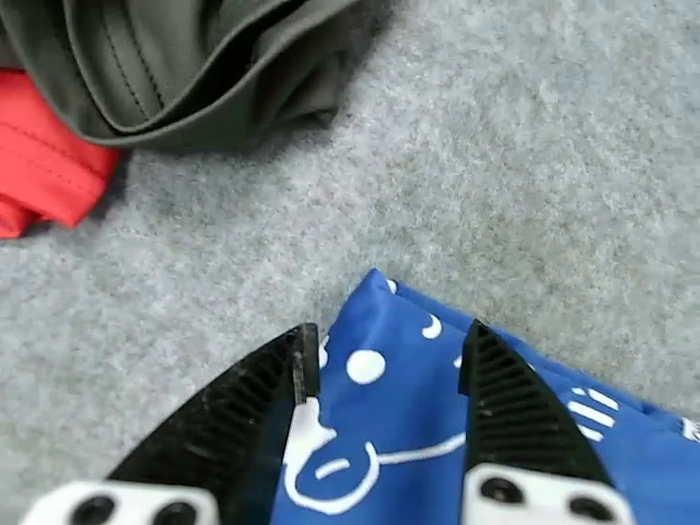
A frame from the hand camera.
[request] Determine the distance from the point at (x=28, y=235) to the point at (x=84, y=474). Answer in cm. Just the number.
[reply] 7.1
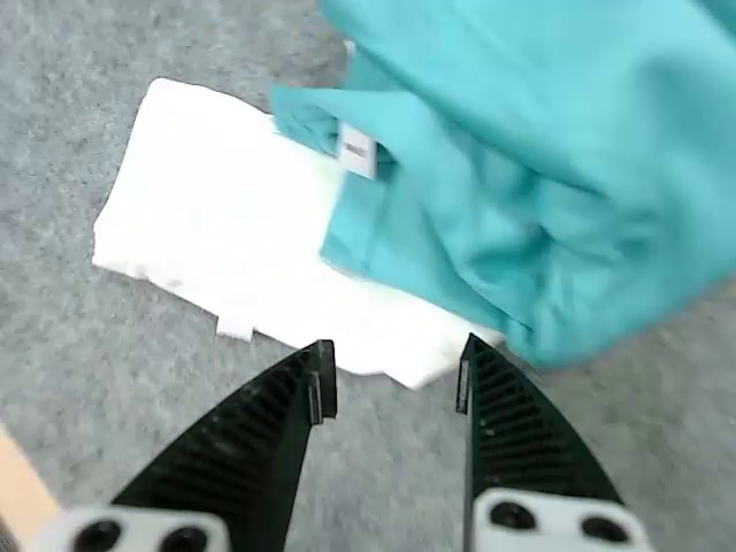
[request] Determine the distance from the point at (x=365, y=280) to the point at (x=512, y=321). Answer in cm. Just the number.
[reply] 5.9
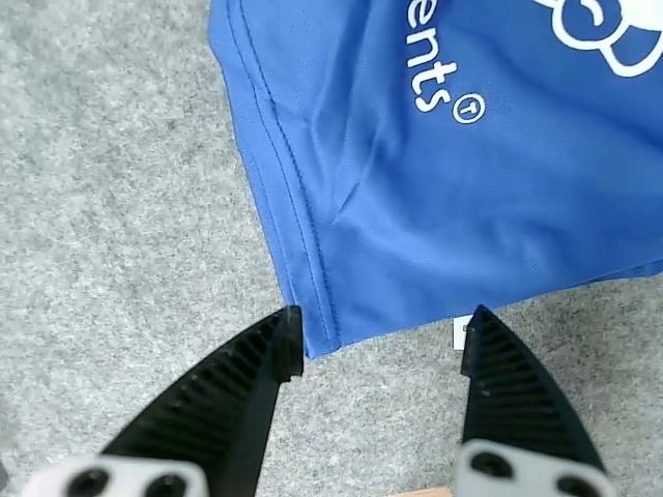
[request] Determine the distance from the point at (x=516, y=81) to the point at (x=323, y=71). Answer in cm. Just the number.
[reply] 7.9
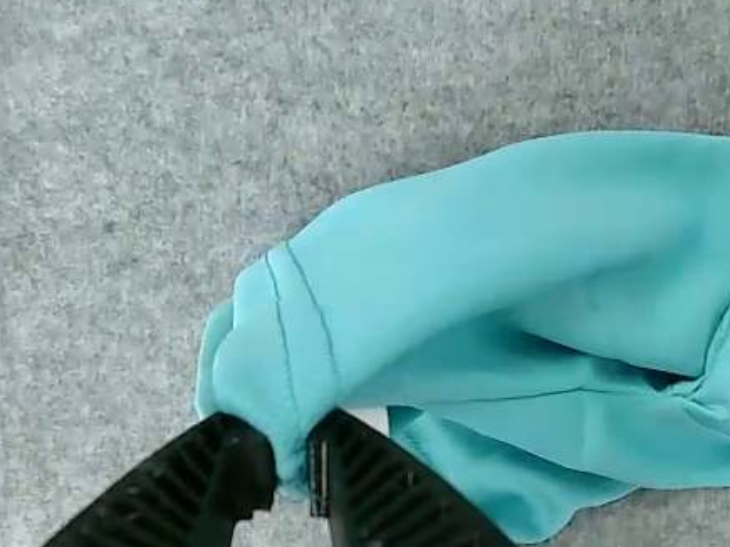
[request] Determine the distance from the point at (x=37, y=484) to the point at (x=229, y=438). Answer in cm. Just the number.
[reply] 18.2
